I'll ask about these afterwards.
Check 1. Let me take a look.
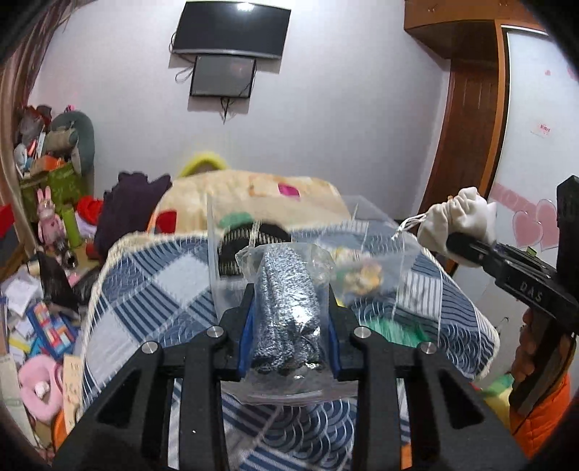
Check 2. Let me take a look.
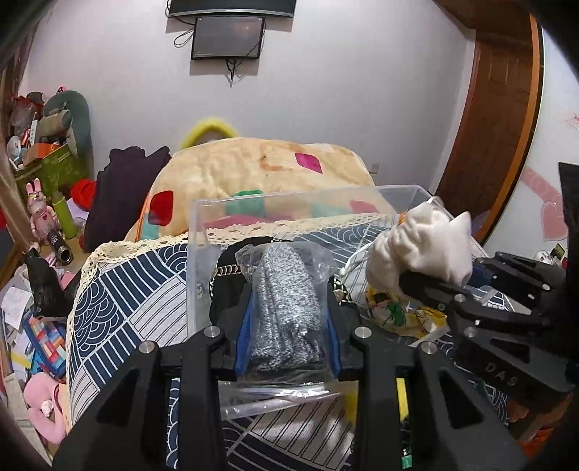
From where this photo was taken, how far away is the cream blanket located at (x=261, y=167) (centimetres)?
It's roughly 60 cm from the lens.

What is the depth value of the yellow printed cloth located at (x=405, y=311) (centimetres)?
Its depth is about 16 cm.

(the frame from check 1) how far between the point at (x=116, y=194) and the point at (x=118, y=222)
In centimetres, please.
I'd say 13 cm.

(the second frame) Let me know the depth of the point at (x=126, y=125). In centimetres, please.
About 102 cm from the camera.

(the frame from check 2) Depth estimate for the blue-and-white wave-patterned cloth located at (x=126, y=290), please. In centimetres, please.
The blue-and-white wave-patterned cloth located at (x=126, y=290) sits about 18 cm away.

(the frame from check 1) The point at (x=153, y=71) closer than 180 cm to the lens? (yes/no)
Yes.

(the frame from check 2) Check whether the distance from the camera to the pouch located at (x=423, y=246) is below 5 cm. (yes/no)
No.

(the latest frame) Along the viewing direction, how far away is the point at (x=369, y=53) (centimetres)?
Estimated at 108 cm.

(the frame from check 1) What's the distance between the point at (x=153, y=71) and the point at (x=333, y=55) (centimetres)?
Estimated: 128 cm.

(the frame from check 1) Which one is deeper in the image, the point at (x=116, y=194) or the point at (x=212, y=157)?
The point at (x=212, y=157), by depth.

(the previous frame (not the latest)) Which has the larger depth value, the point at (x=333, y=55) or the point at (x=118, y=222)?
The point at (x=333, y=55) is deeper.

